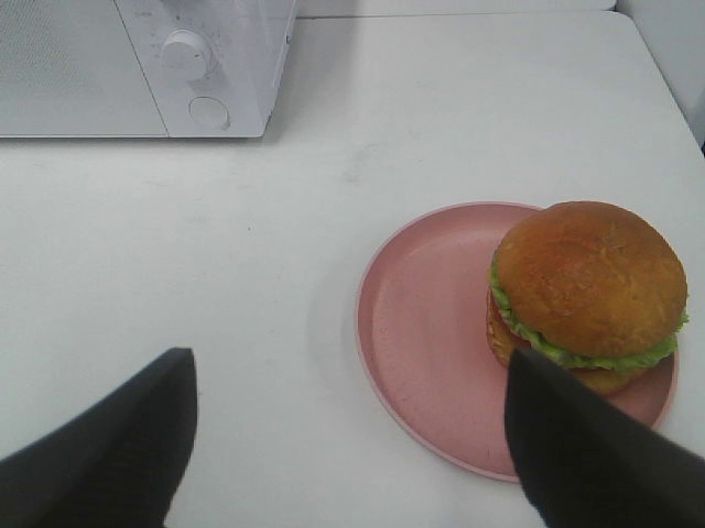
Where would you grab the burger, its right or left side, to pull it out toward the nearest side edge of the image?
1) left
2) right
2
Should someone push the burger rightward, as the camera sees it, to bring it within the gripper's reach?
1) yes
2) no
2
